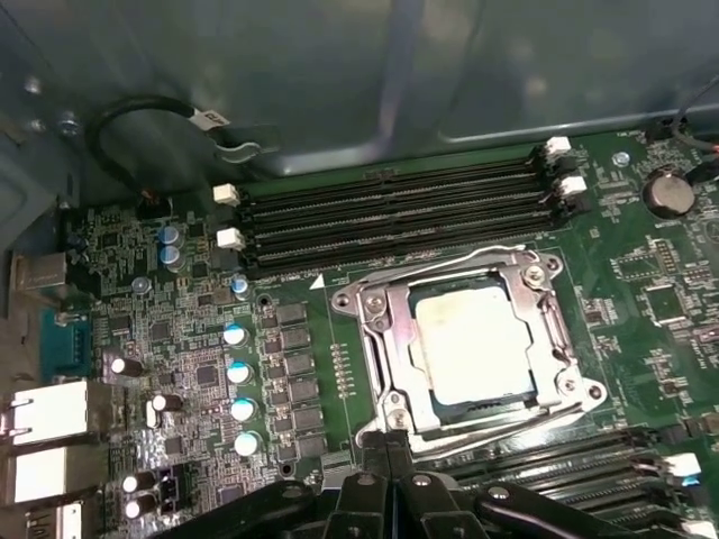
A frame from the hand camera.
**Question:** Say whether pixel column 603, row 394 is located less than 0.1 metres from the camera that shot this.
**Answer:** No.

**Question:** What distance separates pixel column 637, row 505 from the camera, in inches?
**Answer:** Roughly 6.4 inches.

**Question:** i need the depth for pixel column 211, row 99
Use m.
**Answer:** Roughly 0.158 metres.

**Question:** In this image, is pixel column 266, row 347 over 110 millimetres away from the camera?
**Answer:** Yes.

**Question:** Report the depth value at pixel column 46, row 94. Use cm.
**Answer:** Roughly 13.4 centimetres.

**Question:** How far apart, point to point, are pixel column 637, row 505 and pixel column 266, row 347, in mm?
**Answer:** Roughly 152 millimetres.

